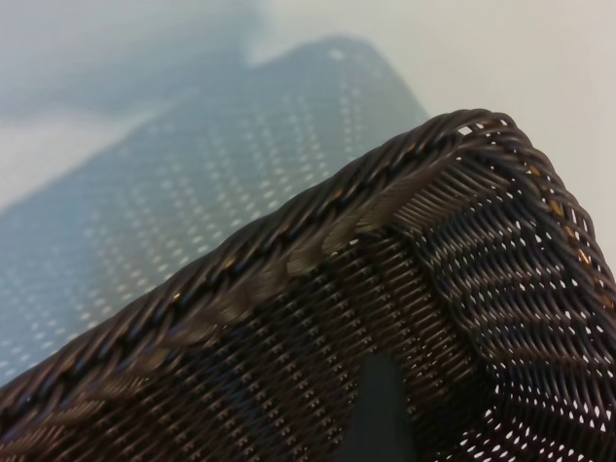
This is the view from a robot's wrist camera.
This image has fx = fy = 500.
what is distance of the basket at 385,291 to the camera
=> 9.9 inches
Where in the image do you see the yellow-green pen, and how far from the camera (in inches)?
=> not in frame
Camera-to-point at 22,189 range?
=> 8.4 inches
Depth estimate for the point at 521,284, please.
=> 8.8 inches
